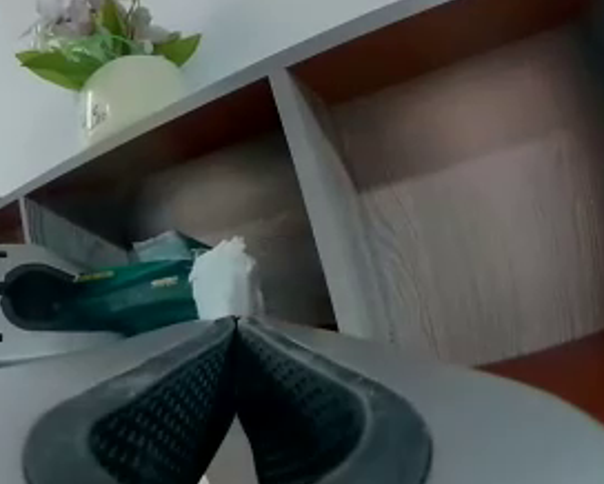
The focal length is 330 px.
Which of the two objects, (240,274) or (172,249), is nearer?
(240,274)

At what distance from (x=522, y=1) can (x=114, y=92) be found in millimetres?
319

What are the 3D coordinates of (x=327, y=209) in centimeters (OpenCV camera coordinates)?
(1.5, -1.8, 19.1)

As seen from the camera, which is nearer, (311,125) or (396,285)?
(311,125)

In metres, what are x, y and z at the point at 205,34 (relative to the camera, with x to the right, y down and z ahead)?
(-0.104, -0.229, 0.314)

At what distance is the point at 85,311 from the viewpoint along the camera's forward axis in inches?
8.56

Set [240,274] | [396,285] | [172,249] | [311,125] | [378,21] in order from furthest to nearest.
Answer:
[396,285], [172,249], [240,274], [311,125], [378,21]

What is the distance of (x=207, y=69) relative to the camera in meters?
0.320

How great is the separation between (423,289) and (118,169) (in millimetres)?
316

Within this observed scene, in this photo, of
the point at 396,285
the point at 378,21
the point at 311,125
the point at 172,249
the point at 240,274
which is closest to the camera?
the point at 378,21

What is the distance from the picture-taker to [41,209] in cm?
29.9

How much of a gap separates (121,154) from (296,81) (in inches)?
6.58

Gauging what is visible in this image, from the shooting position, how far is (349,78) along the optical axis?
0.751ft

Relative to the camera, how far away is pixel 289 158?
32.5 cm

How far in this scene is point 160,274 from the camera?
225 mm

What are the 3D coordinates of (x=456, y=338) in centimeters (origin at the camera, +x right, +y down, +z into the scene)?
(13.9, 9.0, 30.4)

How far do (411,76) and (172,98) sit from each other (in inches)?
8.39

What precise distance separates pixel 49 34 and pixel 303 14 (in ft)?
0.803

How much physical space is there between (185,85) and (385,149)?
0.199 metres

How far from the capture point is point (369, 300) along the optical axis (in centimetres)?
24.1

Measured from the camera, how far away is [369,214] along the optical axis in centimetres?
30.6

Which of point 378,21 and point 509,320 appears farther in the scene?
point 509,320

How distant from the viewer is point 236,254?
9.24 inches
